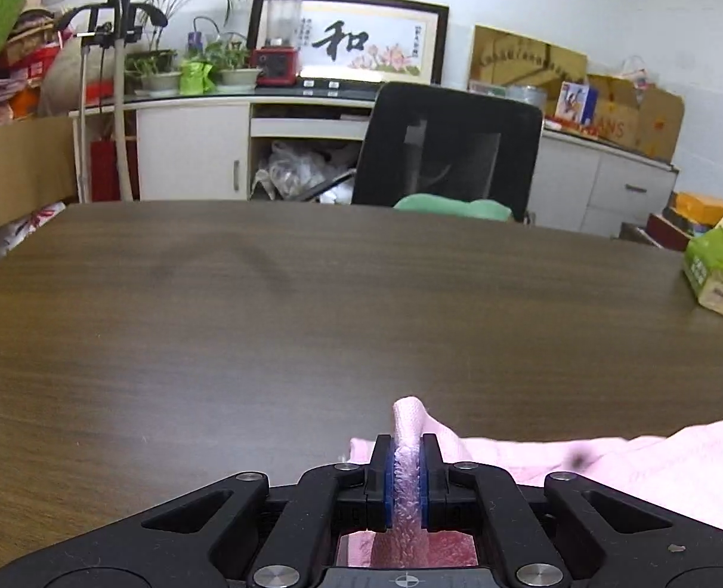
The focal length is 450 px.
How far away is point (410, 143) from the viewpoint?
3.642ft

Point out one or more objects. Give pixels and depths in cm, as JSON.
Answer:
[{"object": "black chair", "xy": [447, 145], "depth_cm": 107.8}, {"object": "pink towel", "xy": [698, 485], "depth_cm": 17.9}, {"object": "brown table", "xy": [221, 318], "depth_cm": 31.0}]

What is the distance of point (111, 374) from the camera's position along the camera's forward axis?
24.6 centimetres

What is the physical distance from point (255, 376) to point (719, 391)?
362 millimetres

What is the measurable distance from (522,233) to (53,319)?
0.517m

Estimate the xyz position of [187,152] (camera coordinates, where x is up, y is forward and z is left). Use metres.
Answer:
(0.493, 1.399, 0.605)

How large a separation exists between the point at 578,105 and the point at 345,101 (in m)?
0.951

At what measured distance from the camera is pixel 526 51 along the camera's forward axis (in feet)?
5.775

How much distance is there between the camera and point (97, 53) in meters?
1.107

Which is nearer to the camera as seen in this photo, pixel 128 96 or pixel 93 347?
pixel 93 347

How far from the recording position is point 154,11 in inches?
44.03

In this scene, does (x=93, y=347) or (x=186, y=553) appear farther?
(x=93, y=347)

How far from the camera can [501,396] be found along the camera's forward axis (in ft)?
0.851

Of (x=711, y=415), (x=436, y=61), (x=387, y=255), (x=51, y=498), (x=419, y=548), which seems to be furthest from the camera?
(x=436, y=61)

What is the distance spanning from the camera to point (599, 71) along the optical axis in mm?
1790

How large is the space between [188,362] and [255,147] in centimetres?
134.3

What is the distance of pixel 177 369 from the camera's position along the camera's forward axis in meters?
0.257

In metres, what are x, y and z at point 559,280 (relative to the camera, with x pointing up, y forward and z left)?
(0.017, 0.420, -0.199)
